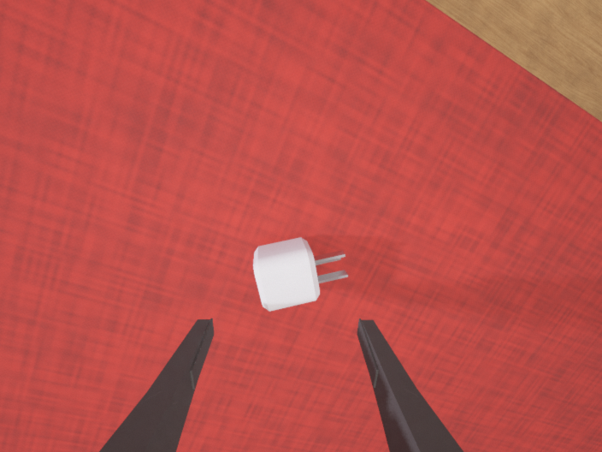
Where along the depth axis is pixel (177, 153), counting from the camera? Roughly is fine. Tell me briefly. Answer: Depth: 15 centimeters.
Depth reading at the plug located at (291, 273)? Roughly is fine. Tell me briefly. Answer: Its depth is about 14 centimeters.
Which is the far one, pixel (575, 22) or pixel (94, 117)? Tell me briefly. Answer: Pixel (575, 22) is further.
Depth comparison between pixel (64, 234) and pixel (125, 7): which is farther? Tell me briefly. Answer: Pixel (64, 234).
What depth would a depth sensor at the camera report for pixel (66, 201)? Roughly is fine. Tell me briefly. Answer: 15 centimeters.
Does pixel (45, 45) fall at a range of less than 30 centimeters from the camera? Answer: Yes.
